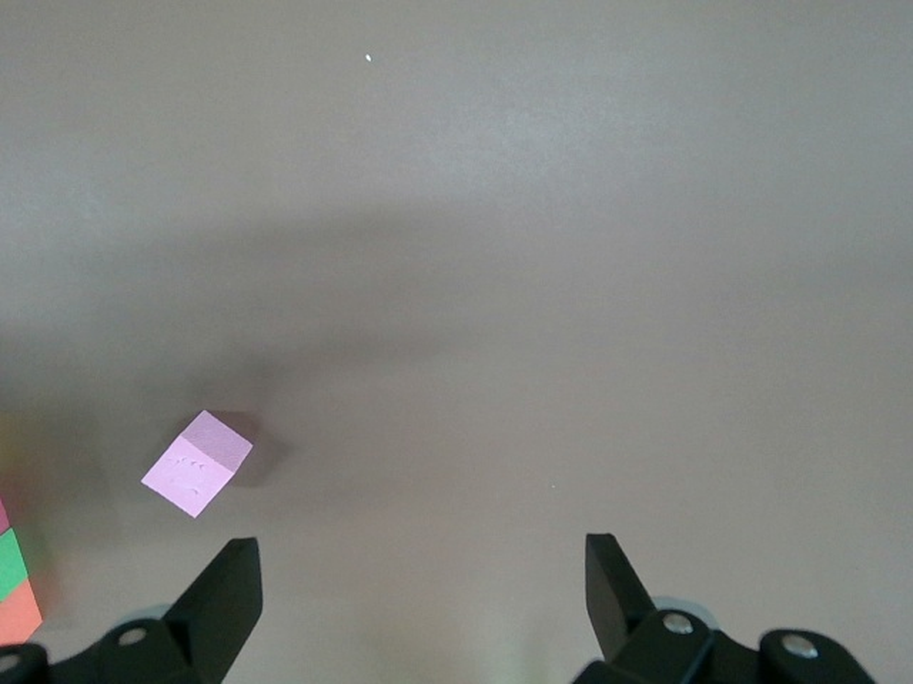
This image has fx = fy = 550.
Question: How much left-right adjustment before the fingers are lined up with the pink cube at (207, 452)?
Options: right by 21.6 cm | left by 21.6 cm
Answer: left by 21.6 cm

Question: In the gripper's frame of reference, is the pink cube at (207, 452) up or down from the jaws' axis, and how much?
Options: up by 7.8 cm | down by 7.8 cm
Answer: down by 7.8 cm

